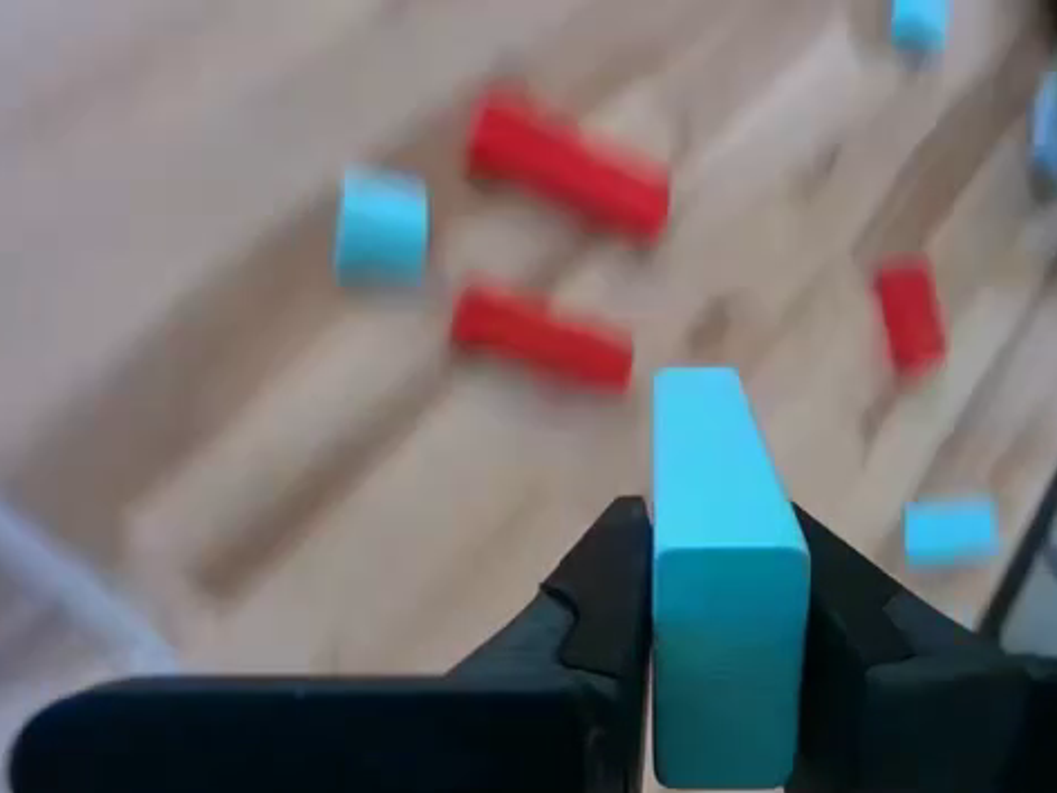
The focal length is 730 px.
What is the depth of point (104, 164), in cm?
23.3
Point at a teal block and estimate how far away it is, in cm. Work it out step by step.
Pixel: (728, 545)
Edges: (655, 577), (809, 577)
Apparent span = 809 − 655 = 154 px
Actual span ≈ 1.6 cm
Depth = focal length × actual span ÷ apparent span = 730 × 1.6 ÷ 154 = 7.6 cm
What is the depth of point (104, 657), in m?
0.224
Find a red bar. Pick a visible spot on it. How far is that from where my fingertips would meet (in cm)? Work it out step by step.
Where the fingertips would meet: at (703, 537), depth ≈ 11.0 cm
Red bar: at (529, 148), depth ≈ 29.5 cm
Ahead = object depth − fingertip depth = 29.5 − 11.0 = 18.5 cm
Right of the fingertips ≈ -5.4 cm
Down from the fingertips ≈ -12.5 cm
Straight-line distance = √(ahead² + right² + down²) = √(18.5² + (-5.4)² + (-12.5)²) = 23.0 cm
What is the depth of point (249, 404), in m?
0.249
